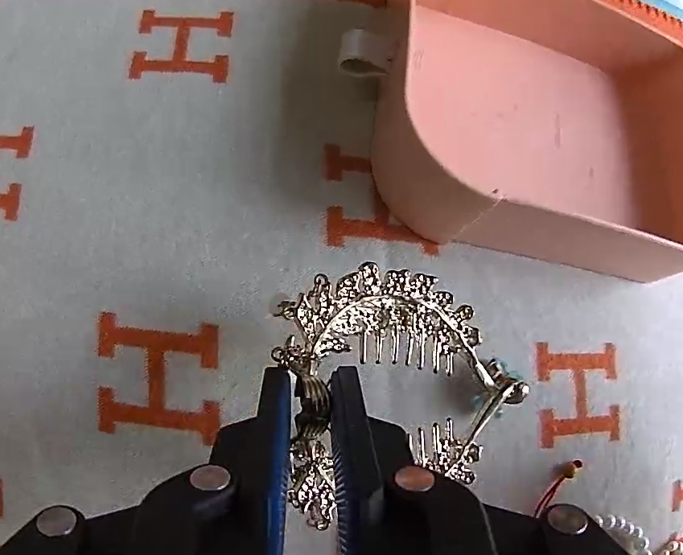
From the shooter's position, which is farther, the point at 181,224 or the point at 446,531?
the point at 181,224

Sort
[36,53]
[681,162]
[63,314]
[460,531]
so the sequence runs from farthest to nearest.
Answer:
[681,162]
[36,53]
[63,314]
[460,531]

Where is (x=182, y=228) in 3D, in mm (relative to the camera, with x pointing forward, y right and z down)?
(180, -60, -19)

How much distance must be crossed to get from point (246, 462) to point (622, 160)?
23.9cm

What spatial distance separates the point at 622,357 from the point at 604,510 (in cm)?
7.1

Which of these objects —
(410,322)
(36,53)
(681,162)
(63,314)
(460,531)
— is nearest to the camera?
(460,531)

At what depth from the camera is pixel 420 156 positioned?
156 millimetres

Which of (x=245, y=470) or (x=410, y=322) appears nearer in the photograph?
(x=245, y=470)

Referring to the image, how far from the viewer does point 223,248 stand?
0.181 m

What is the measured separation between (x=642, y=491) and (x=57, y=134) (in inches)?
12.25

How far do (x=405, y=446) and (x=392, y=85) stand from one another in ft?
0.428

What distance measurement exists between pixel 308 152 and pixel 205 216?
50mm

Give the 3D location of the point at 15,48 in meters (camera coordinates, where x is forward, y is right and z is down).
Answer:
(0.185, -0.158, -0.112)

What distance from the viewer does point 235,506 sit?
77 millimetres

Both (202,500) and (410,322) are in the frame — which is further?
(410,322)

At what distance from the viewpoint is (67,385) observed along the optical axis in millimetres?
158

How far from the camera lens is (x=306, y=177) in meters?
0.194

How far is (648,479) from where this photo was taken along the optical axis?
19.0cm

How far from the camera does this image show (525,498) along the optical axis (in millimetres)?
179

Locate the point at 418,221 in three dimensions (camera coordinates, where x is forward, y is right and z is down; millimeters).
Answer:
(187, 30, -21)

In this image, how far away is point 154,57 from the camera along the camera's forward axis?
196mm

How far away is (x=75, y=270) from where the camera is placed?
0.169m

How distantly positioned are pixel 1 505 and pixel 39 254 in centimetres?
10.2
